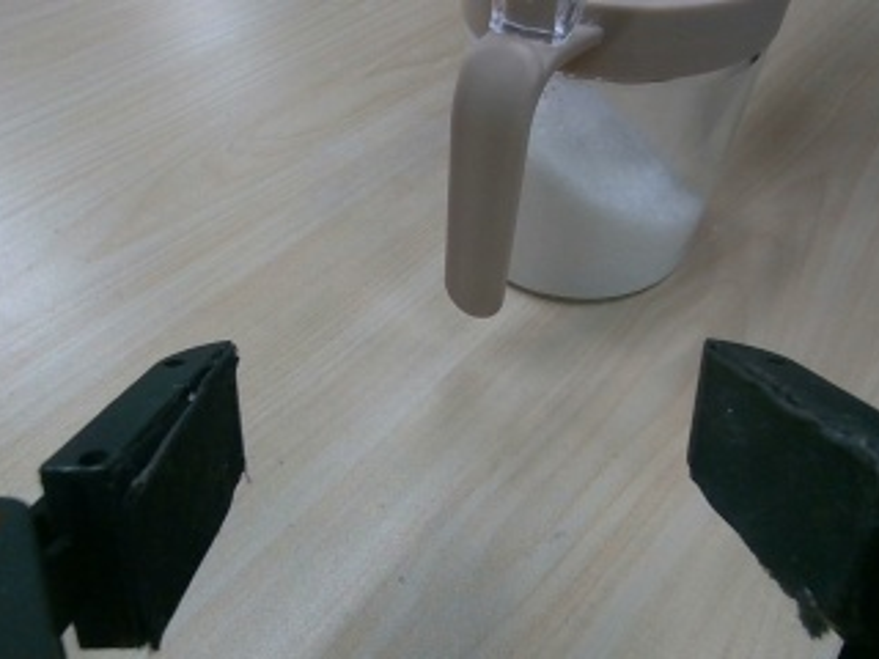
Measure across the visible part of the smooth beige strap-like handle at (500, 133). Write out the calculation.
Physical span ≈ 6.3 cm
Opposite edges: (445, 284), (535, 42)
Apparent span = √((535 − 445)² + (284 − 42)²) = 258 px
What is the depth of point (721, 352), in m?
0.09
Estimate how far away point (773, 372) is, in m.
0.08
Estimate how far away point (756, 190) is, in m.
0.23
